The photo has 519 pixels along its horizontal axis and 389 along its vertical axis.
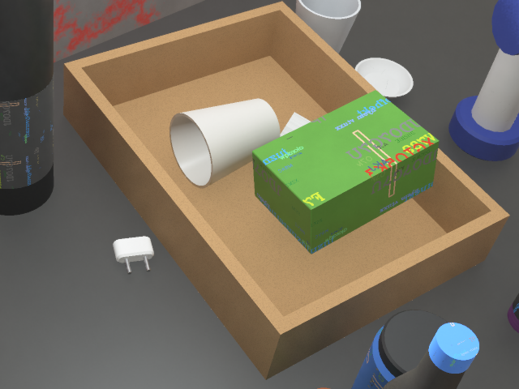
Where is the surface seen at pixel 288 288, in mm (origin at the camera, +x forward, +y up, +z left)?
(900, -94, -29)

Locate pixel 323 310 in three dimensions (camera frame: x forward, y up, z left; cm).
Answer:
(79.7, -10.4, -5.8)

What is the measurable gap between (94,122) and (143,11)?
618 millimetres

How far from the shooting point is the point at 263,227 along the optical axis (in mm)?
950

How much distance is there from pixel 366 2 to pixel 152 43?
39.6cm

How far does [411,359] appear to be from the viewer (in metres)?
0.74

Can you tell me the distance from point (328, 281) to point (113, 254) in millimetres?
219

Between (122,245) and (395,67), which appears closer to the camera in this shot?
(122,245)

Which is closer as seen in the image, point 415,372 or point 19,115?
point 415,372

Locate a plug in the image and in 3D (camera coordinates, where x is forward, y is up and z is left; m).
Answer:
[134, 251], at (0.885, -0.057, 0.124)

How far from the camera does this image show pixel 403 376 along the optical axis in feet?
2.15

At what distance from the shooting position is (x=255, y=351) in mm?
822

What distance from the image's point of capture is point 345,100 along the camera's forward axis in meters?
1.06

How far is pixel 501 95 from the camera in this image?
3.397 ft

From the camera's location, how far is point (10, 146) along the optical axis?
837 mm

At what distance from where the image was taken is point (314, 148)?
888mm

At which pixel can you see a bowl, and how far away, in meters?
(386,76), 1.163 meters

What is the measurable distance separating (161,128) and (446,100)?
1.249ft

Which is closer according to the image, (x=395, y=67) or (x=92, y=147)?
(x=92, y=147)
